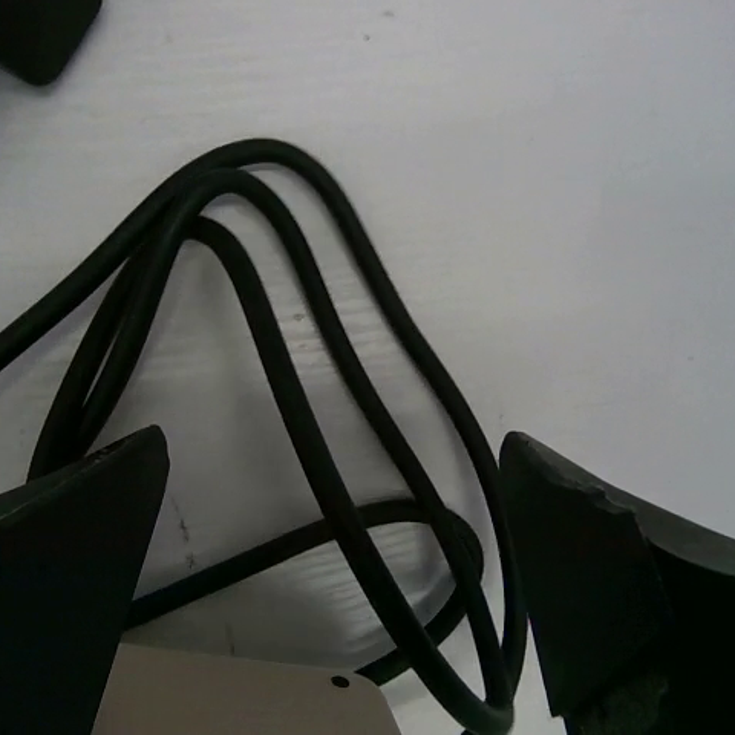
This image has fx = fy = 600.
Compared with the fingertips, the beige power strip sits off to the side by 0.004 metres to the right.
